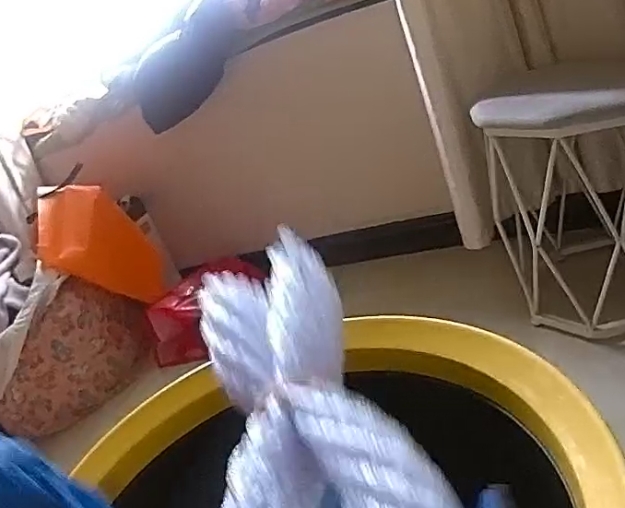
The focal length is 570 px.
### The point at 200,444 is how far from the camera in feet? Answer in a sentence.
The camera is 0.9 feet from the point at 200,444.

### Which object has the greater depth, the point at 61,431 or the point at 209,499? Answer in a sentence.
The point at 61,431 is the more distant one.

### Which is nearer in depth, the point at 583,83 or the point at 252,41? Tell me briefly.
the point at 583,83

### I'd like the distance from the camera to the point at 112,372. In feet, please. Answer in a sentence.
The point at 112,372 sits about 4.9 feet away.

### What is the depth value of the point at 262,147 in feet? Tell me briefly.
Approximately 4.8 feet.

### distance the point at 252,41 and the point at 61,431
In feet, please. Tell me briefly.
About 3.7 feet, straight-line.

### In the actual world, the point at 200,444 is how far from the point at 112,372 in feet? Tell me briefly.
4.3 feet or so.

